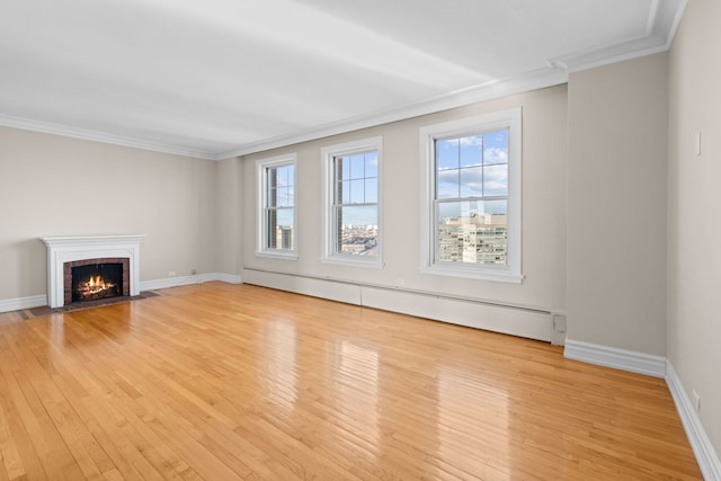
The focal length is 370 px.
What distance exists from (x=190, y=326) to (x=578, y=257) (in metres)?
4.24

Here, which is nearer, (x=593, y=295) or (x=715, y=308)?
(x=715, y=308)

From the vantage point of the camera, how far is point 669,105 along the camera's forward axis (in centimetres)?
288

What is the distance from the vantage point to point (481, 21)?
2736mm

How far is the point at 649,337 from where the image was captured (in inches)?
118

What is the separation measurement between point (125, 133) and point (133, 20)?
4.04 meters

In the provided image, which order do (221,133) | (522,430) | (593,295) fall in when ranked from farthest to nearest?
(221,133), (593,295), (522,430)

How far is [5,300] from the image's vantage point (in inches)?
205

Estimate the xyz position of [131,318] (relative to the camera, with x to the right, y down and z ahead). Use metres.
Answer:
(-2.98, 1.01, 4.82)

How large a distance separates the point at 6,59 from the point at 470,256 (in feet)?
16.4

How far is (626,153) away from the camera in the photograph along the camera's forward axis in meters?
3.08

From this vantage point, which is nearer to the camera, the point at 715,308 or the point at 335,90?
the point at 715,308

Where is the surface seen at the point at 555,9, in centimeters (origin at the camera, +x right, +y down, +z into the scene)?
(137, -162, 260)

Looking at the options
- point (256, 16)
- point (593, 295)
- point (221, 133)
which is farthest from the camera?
point (221, 133)

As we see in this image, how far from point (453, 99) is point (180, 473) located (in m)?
4.24

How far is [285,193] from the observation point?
6953 millimetres

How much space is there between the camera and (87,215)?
6.00 m

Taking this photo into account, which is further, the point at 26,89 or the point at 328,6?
the point at 26,89

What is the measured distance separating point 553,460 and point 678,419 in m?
1.06

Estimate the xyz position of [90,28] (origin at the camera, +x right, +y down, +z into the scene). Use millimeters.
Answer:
(-2020, -1586, 2777)

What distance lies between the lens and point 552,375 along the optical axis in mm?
2984

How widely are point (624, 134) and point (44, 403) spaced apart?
15.8 ft

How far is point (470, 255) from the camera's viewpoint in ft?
14.8
